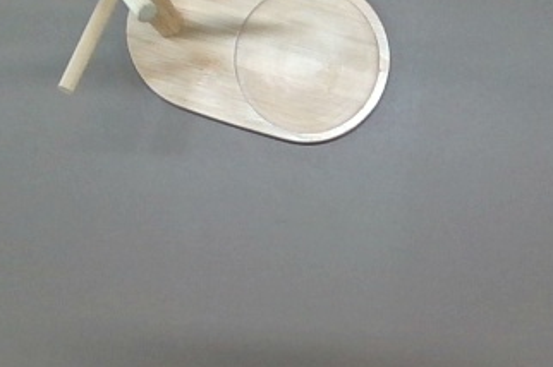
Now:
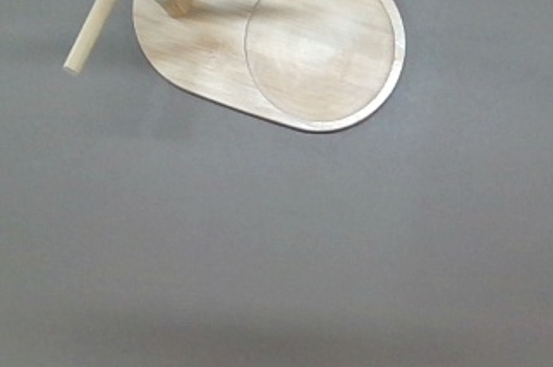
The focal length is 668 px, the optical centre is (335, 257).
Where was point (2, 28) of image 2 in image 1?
[1, 52]
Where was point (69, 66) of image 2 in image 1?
[64, 85]
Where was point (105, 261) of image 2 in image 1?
[105, 274]
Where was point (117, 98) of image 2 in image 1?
[113, 116]
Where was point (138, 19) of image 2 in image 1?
[131, 40]
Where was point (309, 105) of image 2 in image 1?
[299, 117]
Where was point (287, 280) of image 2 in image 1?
[282, 288]
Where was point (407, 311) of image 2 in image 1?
[400, 315]
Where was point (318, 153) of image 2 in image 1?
[308, 163]
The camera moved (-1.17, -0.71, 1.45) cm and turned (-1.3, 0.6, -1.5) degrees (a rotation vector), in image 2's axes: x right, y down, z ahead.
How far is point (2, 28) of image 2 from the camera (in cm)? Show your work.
Same point in image 1: (1, 52)
Lens distortion: small
Corrected for the turn = (1, 52) rotated by (1.3, -0.6, 1.5) degrees = (-5, 25)
Disparity in x = -5 - 2 = -7 px, too small to triangulate
Estimated depth: about 52.9 cm
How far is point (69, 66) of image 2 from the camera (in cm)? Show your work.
Same point in image 1: (64, 85)
Lens distortion: small
Corrected for the turn = (64, 85) rotated by (1.3, -0.6, 1.5) degrees = (59, 61)
Disparity in x = 59 - 69 = -10 px
Pixels from centre = 59 - 335 = -276 px
Depth = (focal length * move right - pixels from centre * move ahead) / disparity = (668 * (-1.17) - (-276) * 1.45) / (-10) = (-781.56 - (-400.2)) / (-10) = -381.36 / (-10) = 38.1 cm
